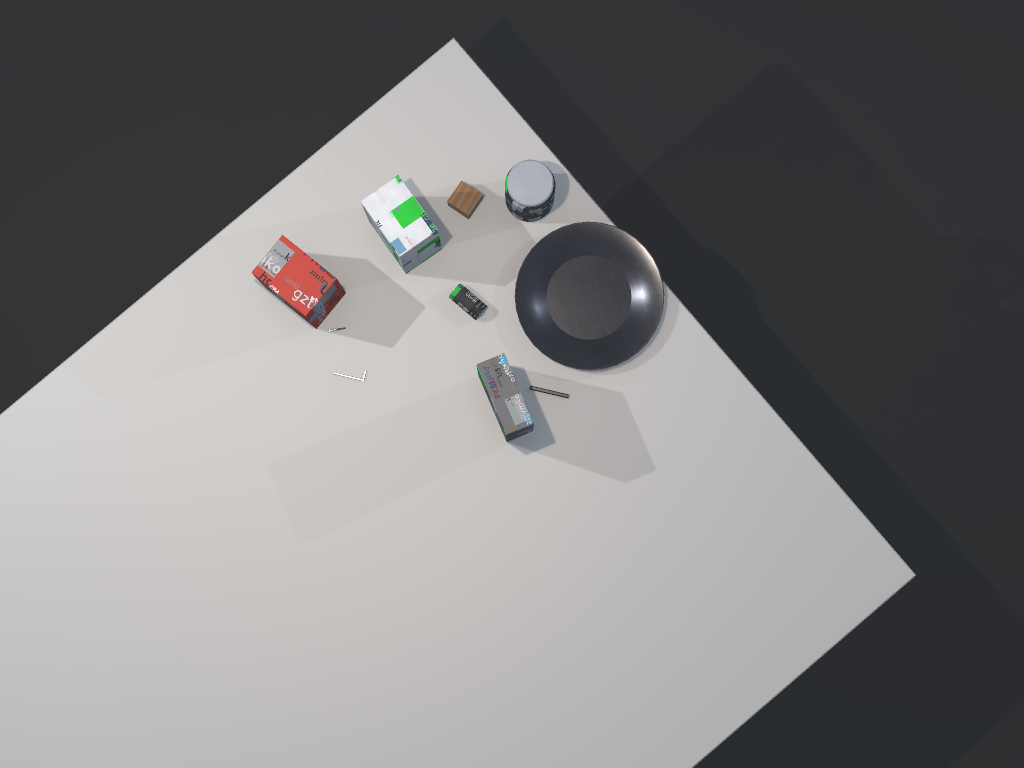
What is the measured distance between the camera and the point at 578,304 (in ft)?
9.770

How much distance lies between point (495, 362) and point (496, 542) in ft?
0.967

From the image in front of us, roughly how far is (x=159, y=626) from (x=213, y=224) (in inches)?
40.51

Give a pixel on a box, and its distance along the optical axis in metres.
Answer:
(299,281), 2.826 metres

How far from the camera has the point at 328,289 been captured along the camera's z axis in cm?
283.1

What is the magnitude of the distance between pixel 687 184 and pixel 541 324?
888 mm

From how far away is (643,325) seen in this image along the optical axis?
9.725ft

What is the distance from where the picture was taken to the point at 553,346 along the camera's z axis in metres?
2.961

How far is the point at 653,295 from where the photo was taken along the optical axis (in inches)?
116.76

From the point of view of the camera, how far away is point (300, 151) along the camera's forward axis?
12.385 feet

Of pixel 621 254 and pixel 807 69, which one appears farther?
pixel 807 69

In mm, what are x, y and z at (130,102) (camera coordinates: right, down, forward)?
(-682, -504, 3783)

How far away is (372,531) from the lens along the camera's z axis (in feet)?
9.698

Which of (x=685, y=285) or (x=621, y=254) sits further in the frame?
(x=685, y=285)

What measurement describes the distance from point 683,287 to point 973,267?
1.695ft

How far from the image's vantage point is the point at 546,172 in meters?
2.868

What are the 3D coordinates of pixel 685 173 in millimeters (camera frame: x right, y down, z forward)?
(309, -375, 3771)

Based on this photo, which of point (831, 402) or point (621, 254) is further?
point (831, 402)
